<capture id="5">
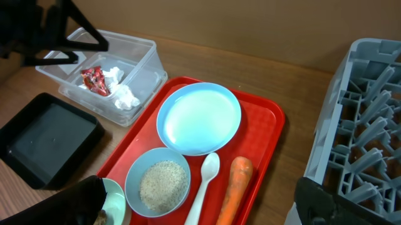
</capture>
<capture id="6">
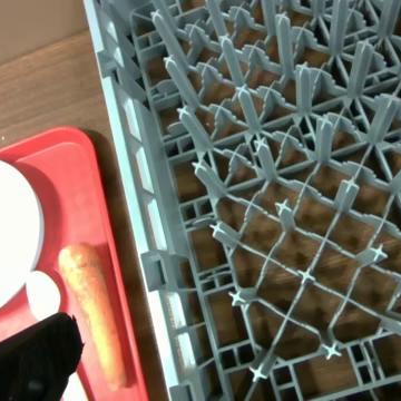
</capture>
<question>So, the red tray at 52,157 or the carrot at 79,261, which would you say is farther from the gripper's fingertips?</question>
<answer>red tray</answer>
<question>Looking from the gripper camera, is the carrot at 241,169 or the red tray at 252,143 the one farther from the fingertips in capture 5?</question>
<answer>red tray</answer>
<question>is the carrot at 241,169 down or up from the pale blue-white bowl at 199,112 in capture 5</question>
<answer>down</answer>
